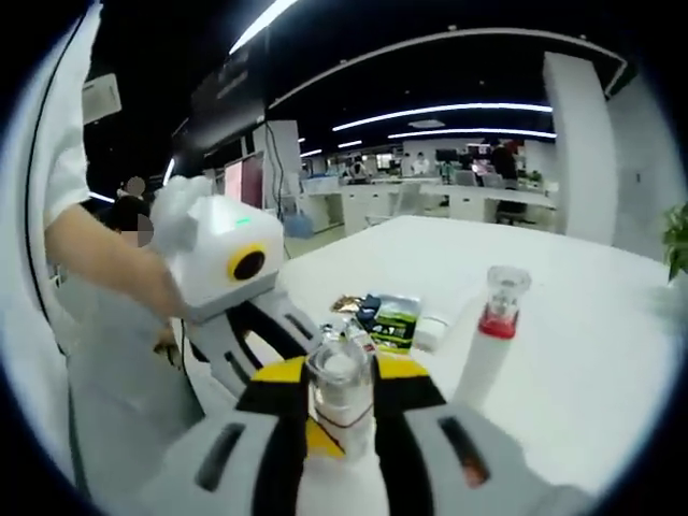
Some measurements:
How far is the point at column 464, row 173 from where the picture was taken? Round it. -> 3.3m
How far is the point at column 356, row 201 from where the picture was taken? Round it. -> 3.0m
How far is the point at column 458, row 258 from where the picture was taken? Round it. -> 0.6m
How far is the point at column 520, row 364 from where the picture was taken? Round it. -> 0.2m
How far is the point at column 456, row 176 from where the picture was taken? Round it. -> 3.5m
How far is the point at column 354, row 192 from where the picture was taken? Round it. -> 3.0m
